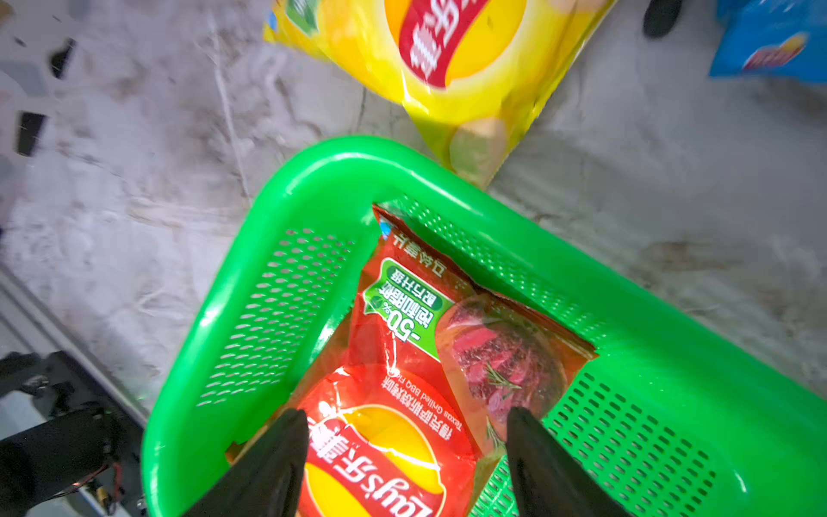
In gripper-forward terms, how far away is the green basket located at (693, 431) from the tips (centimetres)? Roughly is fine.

6

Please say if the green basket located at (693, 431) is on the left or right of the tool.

right

